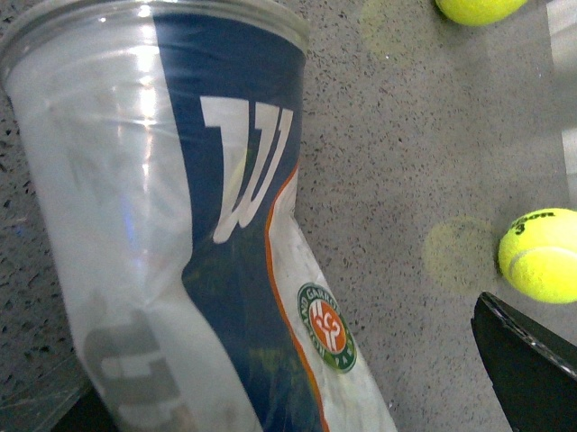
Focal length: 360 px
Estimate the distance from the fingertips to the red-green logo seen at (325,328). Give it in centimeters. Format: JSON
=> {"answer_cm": 2.3}
